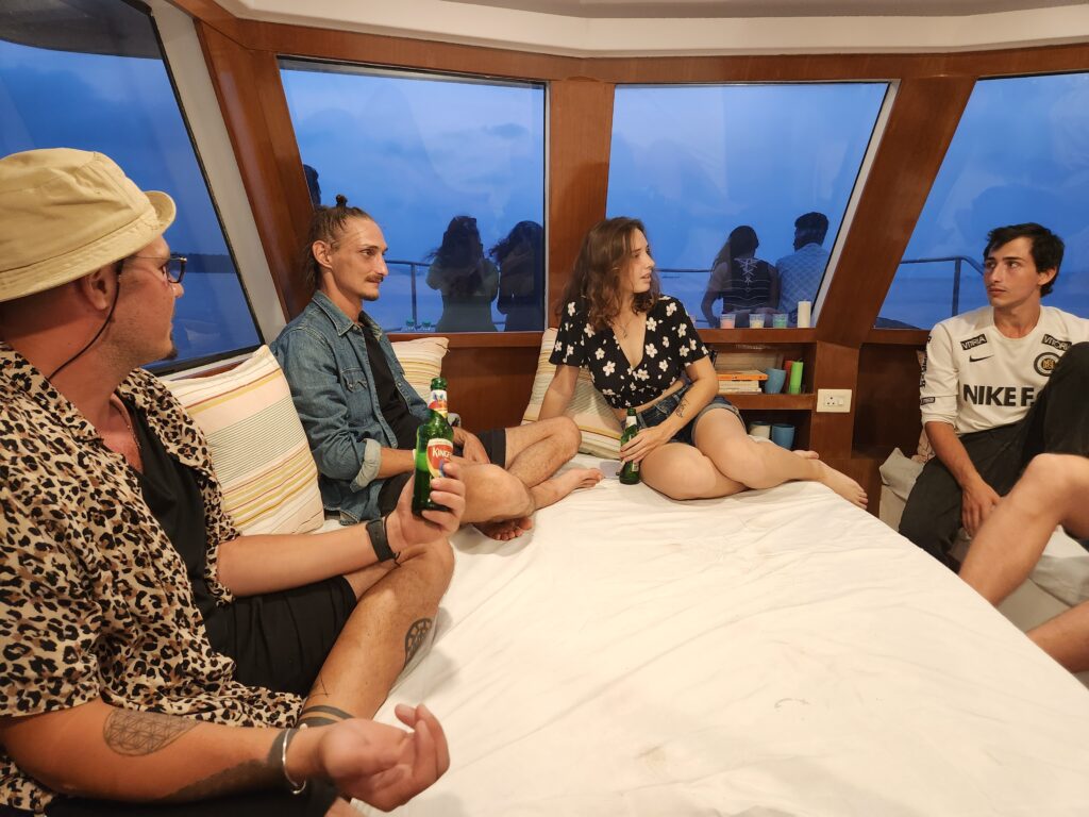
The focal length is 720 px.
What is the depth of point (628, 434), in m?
2.159
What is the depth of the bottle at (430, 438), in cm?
121.0
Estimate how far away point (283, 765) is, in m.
0.735
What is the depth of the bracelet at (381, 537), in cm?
117.0
